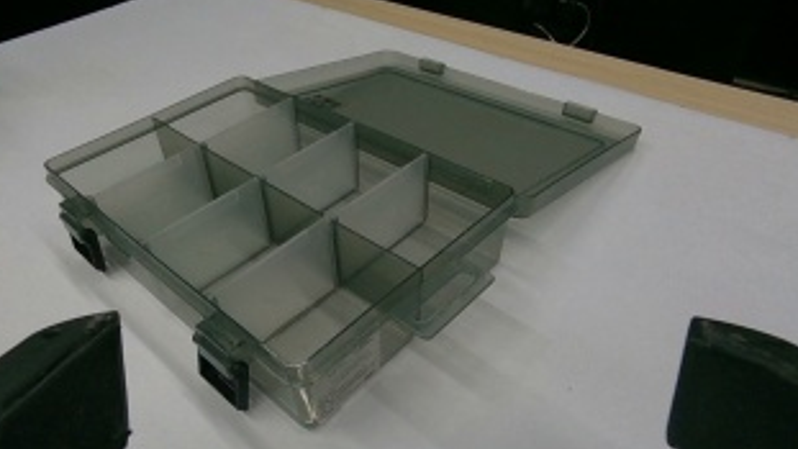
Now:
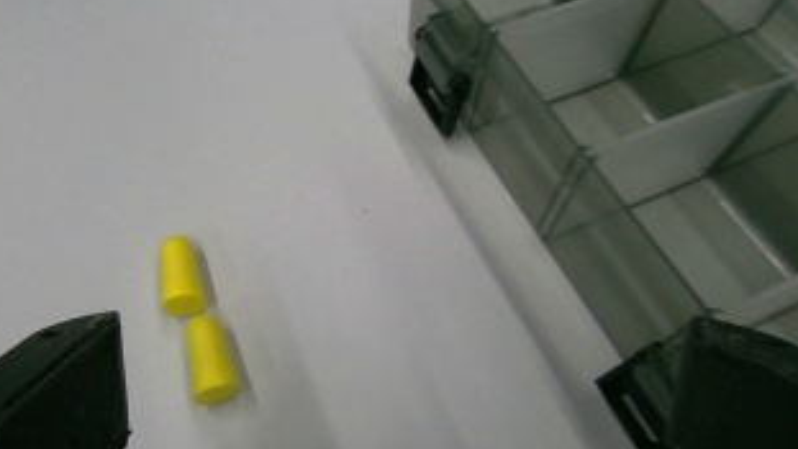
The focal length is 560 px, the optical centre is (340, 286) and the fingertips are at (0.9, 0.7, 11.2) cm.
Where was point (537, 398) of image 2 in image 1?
[170, 399]
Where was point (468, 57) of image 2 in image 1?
[85, 218]
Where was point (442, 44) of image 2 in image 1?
[71, 217]
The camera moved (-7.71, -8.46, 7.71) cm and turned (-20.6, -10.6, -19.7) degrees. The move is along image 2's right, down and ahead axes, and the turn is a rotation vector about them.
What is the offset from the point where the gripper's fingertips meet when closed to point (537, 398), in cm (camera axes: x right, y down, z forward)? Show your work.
Match in image 1: (170, 399)
Lens distortion: small
Without the rotation = (170, 399) rotated by (20.6, 10.6, 19.7) degrees = (284, 154)
Shift in x = 284 - 537 = -253 px
Pixels from centre = 284 - 340 = -56 px
Depth = (focal length * move right - pixels from centre * move ahead) / shift = (560 * (-7.71) - (-56) * 7.71) / (-253) = (-4317.6 - (-431.76)) / (-253) = -3885.84 / (-253) = 15.4 cm
Right of the camera = (x - centre x) * depth / focal length = (537 - 340) * 15.4 / 560 = 5.4 cm
Down from the camera = (y - centre y) * depth / focal length = (398 - 286) * 15.4 / 560 = 3.1 cm
Offset = (right, down, depth) - fingertips = (5.4, 3.1, 15.4) - (0.9, 0.7, 11.2) = (4.5, 2.4, 4.2) cm
Between the fingers? no
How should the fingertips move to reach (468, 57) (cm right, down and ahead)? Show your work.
Match in image 1: (85, 218)
Lens distortion: small
Without the rotation = (85, 218) rotated by (20.6, 10.6, 19.7) degrees = (250, -66)
Shift in x = 250 - 468 = -218 px
Pixels from centre = 250 - 340 = -90 px
Depth = (focal length * move right - pixels from centre * move ahead) / shift = (560 * (-7.71) - (-90) * 7.71) / (-218) = (-4317.6 - (-693.9)) / (-218) = -3623.7 / (-218) = 16.6 cm
Right of the camera = (x - centre x) * depth / focal length = (468 - 340) * 16.6 / 560 = 3.8 cm
Down from the camera = (y - centre y) * depth / focal length = (57 - 286) * 16.6 / 560 = -6.8 cm
Offset = (right, down, depth) - fingertips = (3.8, -6.8, 16.6) - (0.9, 0.7, 11.2) = (2.9, -7.5, 5.4) cm
Between the fingers? no
